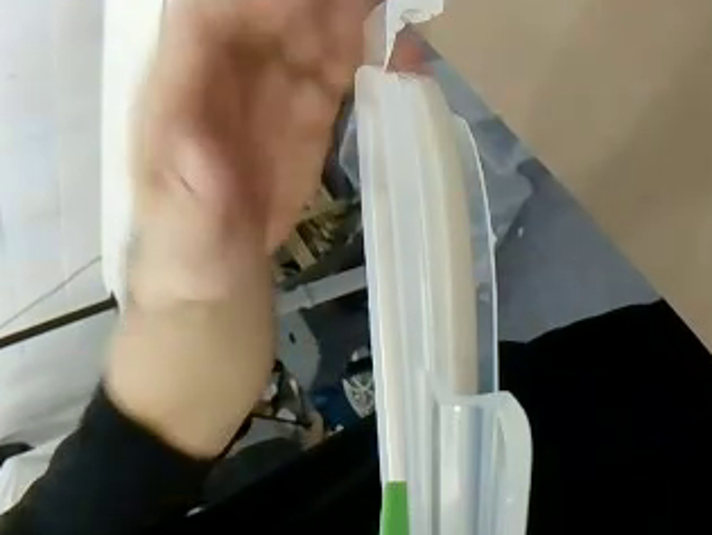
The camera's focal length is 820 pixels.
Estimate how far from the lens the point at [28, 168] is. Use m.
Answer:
Looks like 1.943m.
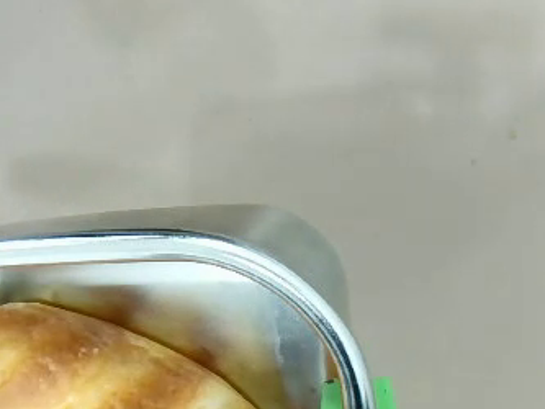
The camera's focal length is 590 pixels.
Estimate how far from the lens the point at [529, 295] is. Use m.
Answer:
Looks like 0.321m.
